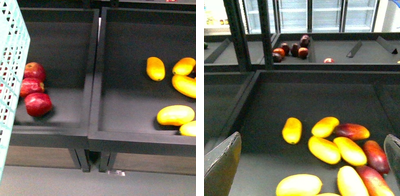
> How far ahead along the tool axis is the mango @ (298, 187) from the TCP (m)? Format: JSON
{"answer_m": 0.195}
> the move, not forward, that aims the claw at the mango @ (298, 187) (m)? Format: JSON Positive means right and up.
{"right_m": -0.008, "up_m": -0.340}
